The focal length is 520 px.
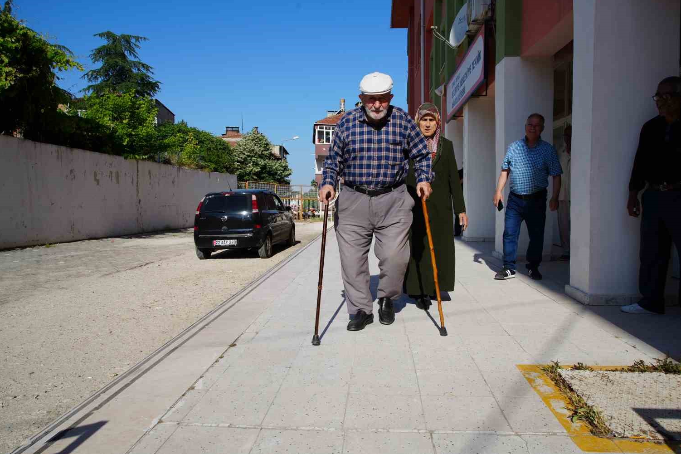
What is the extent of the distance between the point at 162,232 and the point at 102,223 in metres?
3.80

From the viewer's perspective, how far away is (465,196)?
1172 cm

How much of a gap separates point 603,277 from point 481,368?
224cm

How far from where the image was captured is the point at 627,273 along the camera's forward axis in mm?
4958

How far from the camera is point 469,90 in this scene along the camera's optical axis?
1063 cm

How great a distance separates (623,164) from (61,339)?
5.57m

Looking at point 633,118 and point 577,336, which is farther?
point 633,118

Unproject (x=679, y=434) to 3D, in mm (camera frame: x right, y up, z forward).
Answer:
(1640, -1002, 2477)

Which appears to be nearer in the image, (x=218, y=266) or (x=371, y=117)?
(x=371, y=117)

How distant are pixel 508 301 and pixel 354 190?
225 cm

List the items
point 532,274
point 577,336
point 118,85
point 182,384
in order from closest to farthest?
1. point 182,384
2. point 577,336
3. point 532,274
4. point 118,85

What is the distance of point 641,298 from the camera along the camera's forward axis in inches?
193

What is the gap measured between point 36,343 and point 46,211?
1119 cm

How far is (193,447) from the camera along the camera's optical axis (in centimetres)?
252

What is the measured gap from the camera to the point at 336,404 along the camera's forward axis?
9.69ft

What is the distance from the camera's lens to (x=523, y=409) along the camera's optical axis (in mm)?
2834

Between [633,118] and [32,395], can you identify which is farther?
[633,118]

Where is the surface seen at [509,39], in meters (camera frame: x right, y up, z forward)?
(2.69, 2.98, 8.19)

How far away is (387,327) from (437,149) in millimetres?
1816

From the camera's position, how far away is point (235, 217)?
11.5m

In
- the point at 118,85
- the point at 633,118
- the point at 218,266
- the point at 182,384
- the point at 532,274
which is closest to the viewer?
the point at 182,384

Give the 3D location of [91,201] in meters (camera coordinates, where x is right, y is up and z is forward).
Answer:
(-8.05, 0.84, 16.85)

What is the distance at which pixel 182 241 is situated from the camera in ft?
55.6
